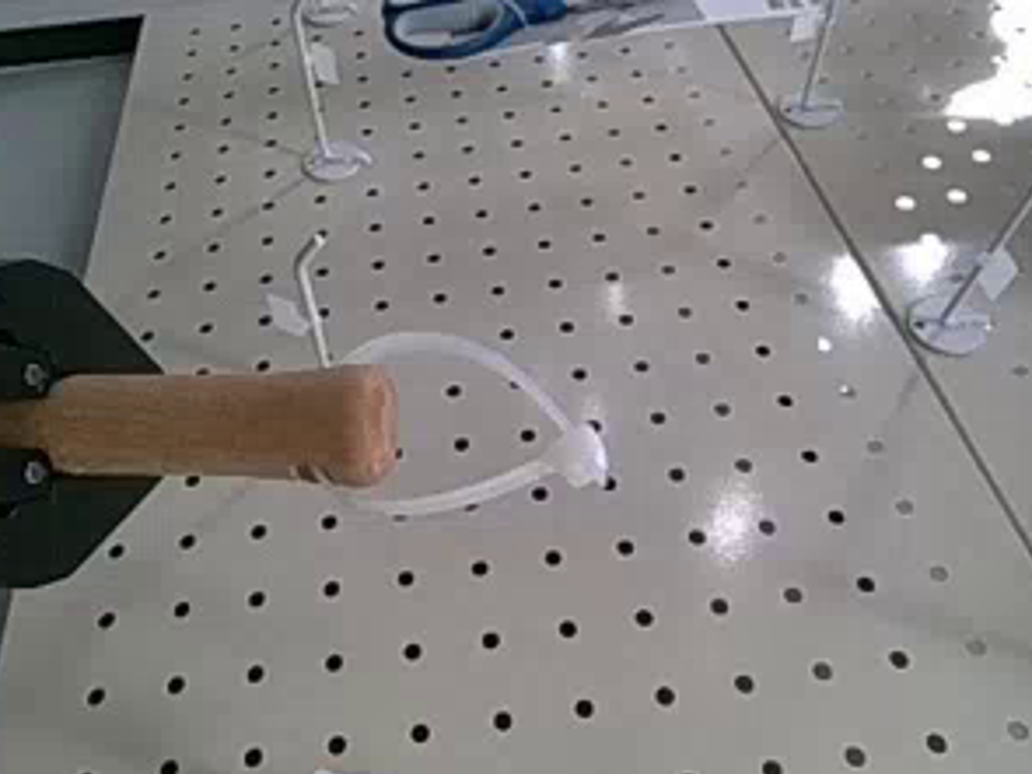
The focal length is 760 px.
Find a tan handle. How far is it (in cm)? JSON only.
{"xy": [302, 425], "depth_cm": 10.4}
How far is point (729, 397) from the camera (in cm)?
33.6
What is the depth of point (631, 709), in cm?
26.4
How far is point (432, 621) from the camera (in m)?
0.284
